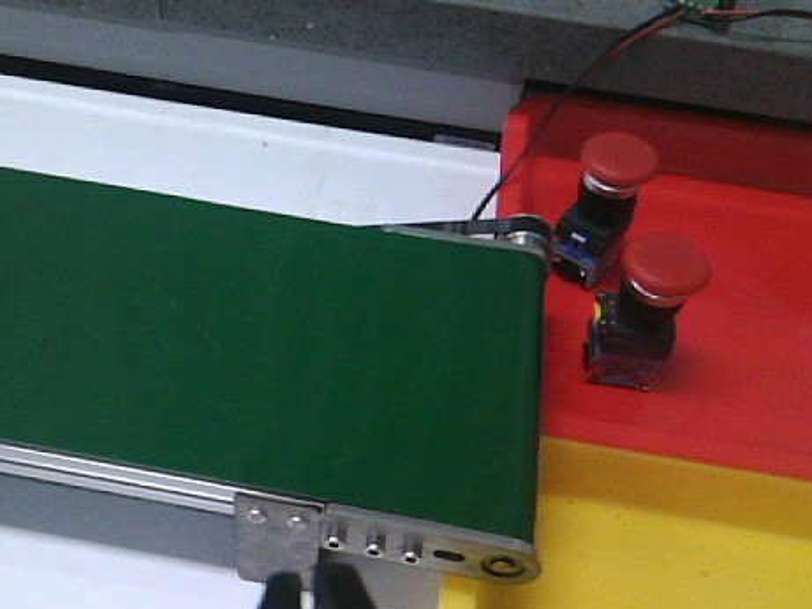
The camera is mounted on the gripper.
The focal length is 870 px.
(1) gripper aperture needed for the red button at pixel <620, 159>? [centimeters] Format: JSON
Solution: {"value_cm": 3.6}
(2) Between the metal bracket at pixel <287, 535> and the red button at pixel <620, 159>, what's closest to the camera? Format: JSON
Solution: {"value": "metal bracket"}
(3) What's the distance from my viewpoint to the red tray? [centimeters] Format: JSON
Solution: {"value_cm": 44.5}
